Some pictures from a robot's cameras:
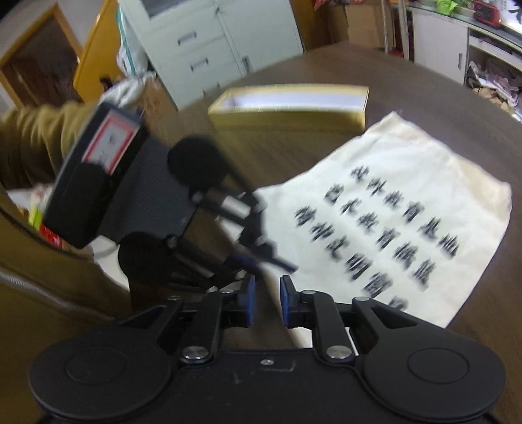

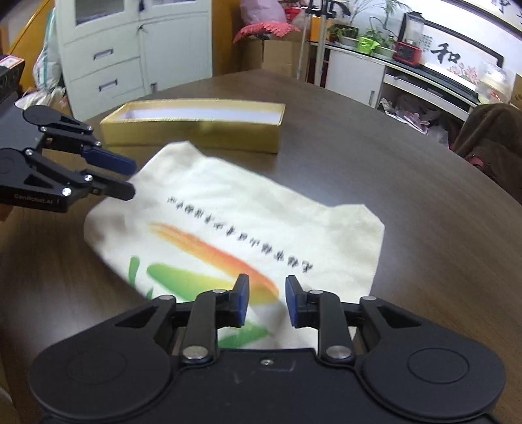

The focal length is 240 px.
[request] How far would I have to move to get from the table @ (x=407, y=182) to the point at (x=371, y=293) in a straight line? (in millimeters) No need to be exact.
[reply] It's about 201 mm.
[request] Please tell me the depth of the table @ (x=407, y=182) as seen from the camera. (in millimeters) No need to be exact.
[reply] It's 304 mm away.
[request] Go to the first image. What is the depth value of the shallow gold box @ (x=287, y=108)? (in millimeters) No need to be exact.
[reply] Somewhere near 362 mm.
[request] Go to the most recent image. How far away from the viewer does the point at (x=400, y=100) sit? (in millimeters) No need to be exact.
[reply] The depth is 1474 mm.
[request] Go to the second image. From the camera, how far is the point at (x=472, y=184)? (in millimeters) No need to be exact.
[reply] Approximately 336 mm.
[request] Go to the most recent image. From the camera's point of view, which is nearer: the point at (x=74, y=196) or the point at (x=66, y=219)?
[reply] The point at (x=74, y=196) is closer to the camera.
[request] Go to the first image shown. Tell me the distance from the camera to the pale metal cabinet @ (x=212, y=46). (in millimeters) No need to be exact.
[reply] About 1072 mm from the camera.
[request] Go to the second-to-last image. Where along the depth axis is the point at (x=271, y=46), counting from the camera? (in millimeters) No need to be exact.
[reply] Maybe 1208 mm.
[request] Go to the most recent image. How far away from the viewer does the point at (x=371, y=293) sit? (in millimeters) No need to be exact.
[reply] Approximately 184 mm.
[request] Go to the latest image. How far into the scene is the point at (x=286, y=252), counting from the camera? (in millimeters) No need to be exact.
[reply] 201 mm from the camera.
